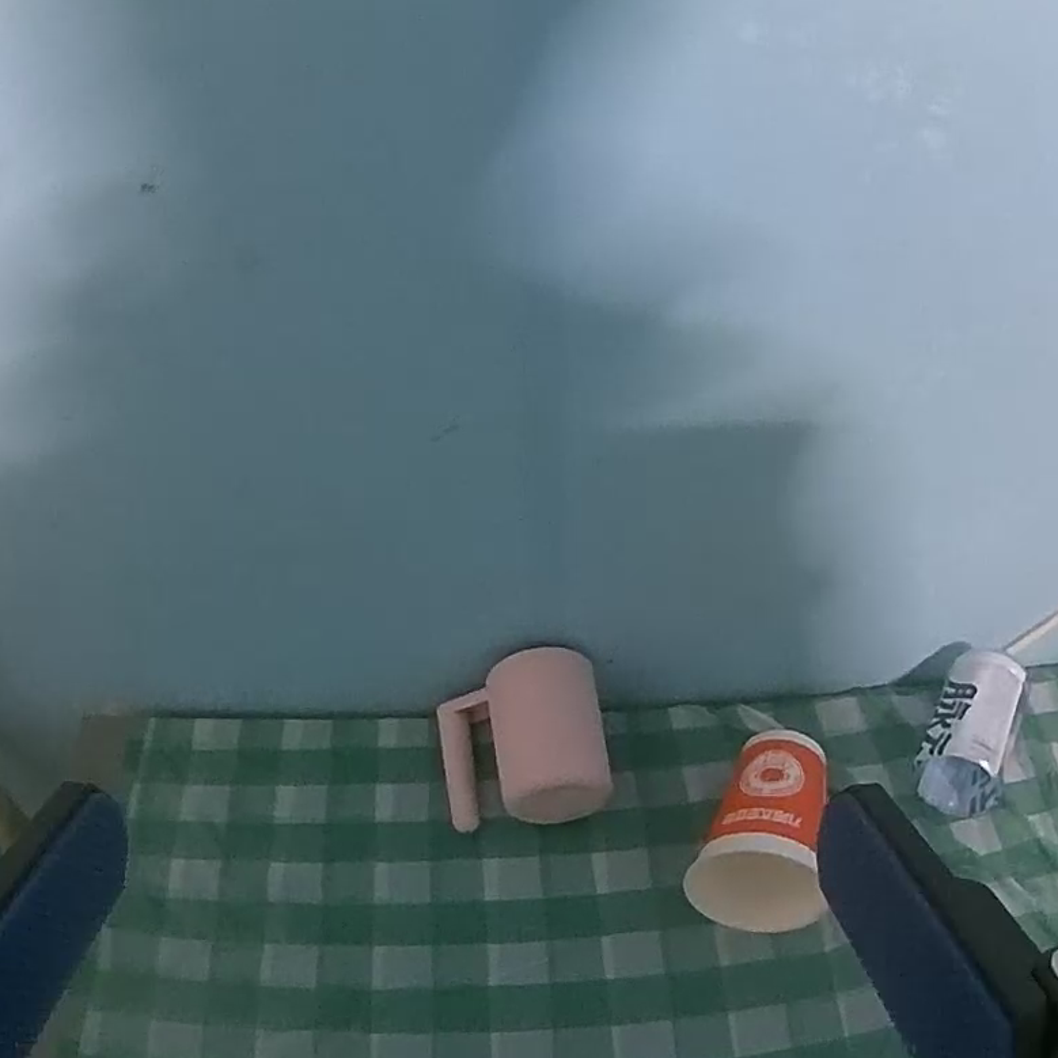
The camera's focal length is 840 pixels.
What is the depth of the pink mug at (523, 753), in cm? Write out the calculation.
Actual size ≈ 10.9 cm
Opposite edges: (507, 656), (535, 822)
Apparent size = √((535 − 507)² + (822 − 656)²) = 168 px
Depth = focal length × actual size / apparent size = 840 × 10.9 / 168 = 54.5 cm
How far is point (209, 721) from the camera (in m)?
0.593
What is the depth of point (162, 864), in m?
0.507
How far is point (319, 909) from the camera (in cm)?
48.6
